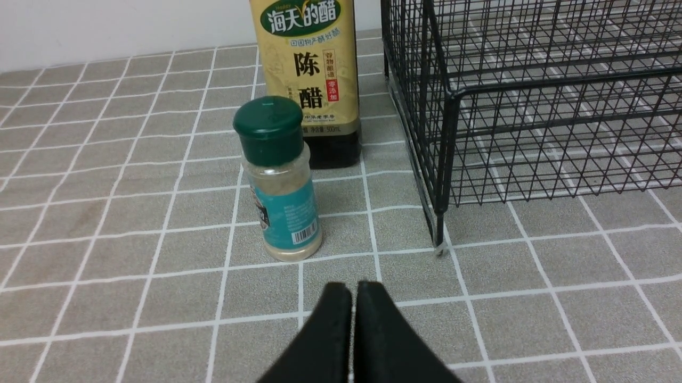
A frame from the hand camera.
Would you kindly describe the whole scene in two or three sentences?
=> The scene shows a grayish tiled surface with pale grid lines. A small jar with a green cap and a blue-green label stands in front of a bottle with a yellowish label, and a black wire basket or rack is to their right. The dark tips of what appears to be a gripper reach in from the bottom edge.
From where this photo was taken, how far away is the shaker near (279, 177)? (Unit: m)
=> 0.254m
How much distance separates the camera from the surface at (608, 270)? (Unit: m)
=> 0.281m
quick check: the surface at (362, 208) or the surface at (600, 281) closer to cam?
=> the surface at (600, 281)
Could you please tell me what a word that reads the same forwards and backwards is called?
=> A palindrome
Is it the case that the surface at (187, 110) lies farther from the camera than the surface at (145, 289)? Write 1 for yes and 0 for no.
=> 1
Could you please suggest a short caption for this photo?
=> Jar, bottle and wire basket on tiles
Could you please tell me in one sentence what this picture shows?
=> A small jar with a dark green lid stands on a tiled surface in front of a bottle with Chinese writing on its label, next to a black wire mesh basket.
